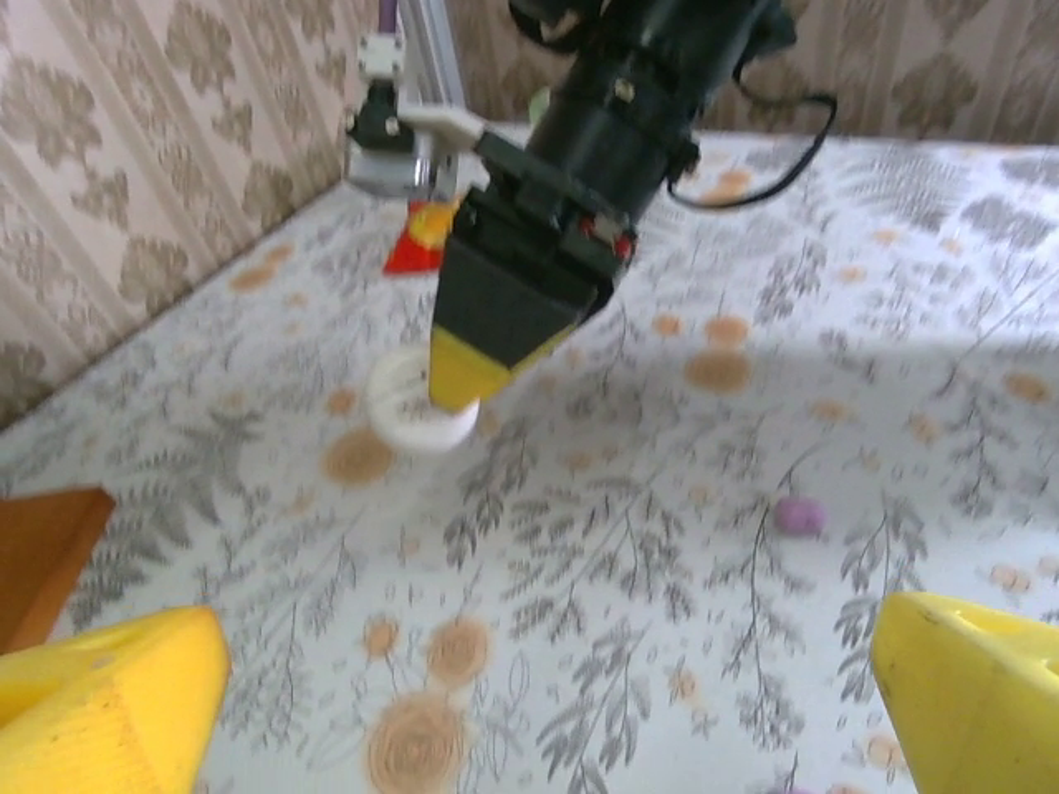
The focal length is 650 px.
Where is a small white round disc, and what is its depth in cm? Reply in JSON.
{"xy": [406, 420], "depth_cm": 27.3}
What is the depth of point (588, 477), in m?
0.348
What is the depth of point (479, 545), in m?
0.325
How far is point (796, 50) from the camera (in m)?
0.610
